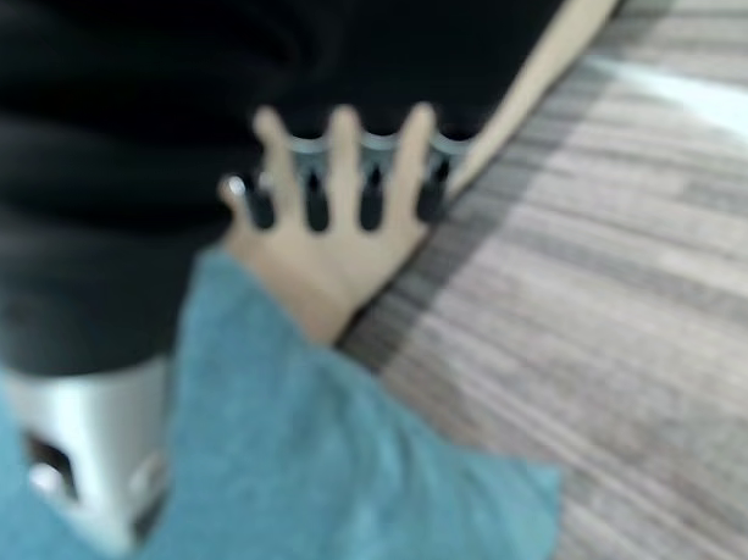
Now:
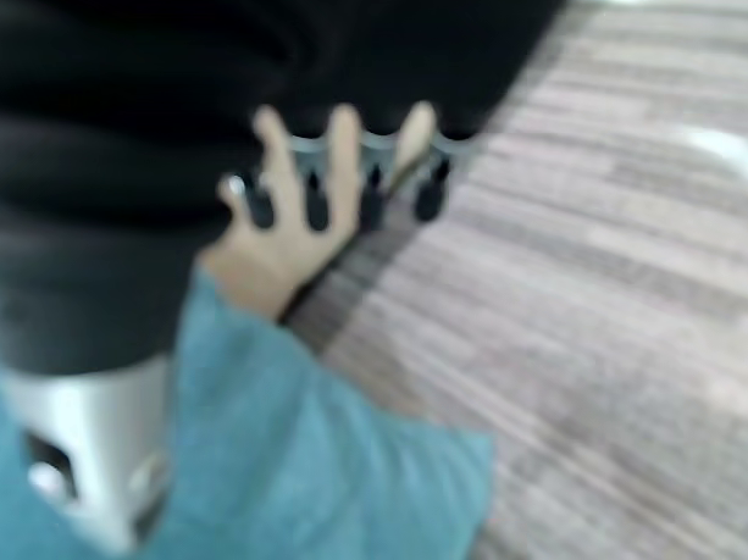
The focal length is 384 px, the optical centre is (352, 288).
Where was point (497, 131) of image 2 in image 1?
[554, 147]
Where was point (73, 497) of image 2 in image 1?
on the gripper
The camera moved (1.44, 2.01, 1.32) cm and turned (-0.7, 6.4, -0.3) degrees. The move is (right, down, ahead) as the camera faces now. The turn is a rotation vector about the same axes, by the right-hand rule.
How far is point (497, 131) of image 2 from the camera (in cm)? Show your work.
Same point in image 1: (554, 147)
Lens distortion: small
Corrected for the turn = (554, 147) rotated by (0.7, -6.4, 0.3) degrees = (504, 150)
Parallax in y = 150 − 131 = 19 px
Pixels from centre = 150 − 288 = -138 px
Depth = (focal length × move down − pixels from centre × move ahead) ÷ parallax = (384 × 2.01 − (-138) × 1.32) ÷ 19 = (771.84 − (-182.16)) ÷ 19 = 954 ÷ 19 = 50.2 cm
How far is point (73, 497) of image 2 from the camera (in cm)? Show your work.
Same point in image 1: it moves with the camera, so can't triangulate
Depth by eye ≈ 7.1 cm
